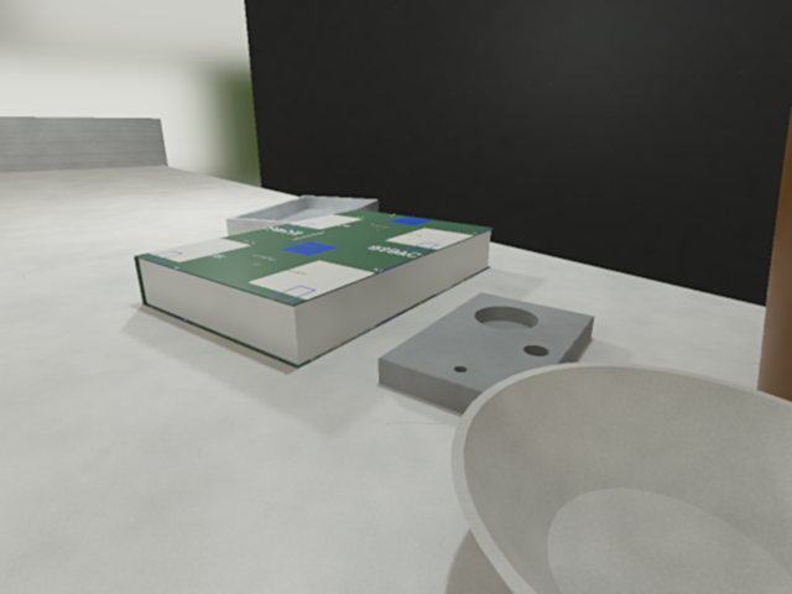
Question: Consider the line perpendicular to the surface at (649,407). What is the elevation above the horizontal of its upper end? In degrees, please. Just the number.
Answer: 37

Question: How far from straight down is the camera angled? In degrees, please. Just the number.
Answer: 70

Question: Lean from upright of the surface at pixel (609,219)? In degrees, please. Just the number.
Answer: 0

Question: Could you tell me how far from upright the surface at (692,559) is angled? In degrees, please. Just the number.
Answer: 90

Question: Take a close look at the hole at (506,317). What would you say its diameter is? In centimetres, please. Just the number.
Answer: 3.5

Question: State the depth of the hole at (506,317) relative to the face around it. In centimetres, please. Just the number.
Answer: 0.9

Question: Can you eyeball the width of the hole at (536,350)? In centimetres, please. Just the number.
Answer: 1.2

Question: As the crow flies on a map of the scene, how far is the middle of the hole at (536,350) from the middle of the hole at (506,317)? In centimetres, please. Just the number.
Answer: 4.2

